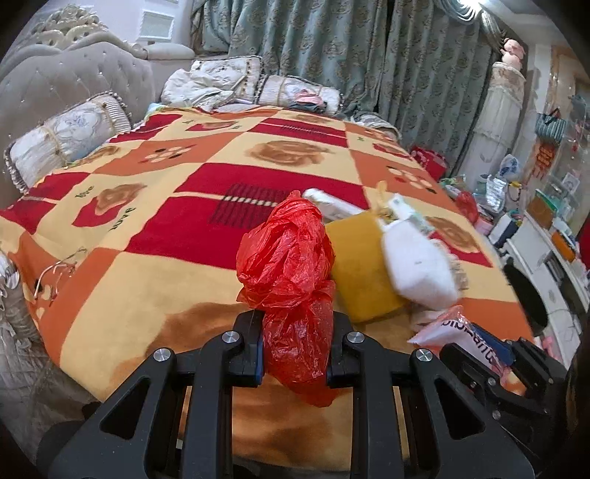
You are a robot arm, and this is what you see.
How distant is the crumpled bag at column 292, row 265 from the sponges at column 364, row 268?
Between the sponges at column 364, row 268 and the crumpled bag at column 292, row 265, the distance is 12.3 cm.

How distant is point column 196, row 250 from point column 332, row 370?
Between point column 332, row 370 and point column 196, row 250, the distance is 20.5 cm.

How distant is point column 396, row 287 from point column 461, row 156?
Between point column 461, row 156 and point column 396, row 287, the distance is 274.9 cm.

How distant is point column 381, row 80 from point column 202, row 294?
Between point column 202, row 294 and point column 381, row 80, the distance is 223.9 cm.

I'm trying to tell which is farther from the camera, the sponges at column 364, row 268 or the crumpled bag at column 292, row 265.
Comparing how far the sponges at column 364, row 268 and the crumpled bag at column 292, row 265 are from the camera, the farther is the sponges.

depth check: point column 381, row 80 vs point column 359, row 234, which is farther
Of point column 381, row 80 and point column 359, row 234, the one farther from the camera is point column 381, row 80.

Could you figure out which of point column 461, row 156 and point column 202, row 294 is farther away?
Between point column 461, row 156 and point column 202, row 294, the object deeper in the scene is point column 461, row 156.

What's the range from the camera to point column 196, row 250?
In this image, the depth of point column 196, row 250 is roughly 23.1 cm.

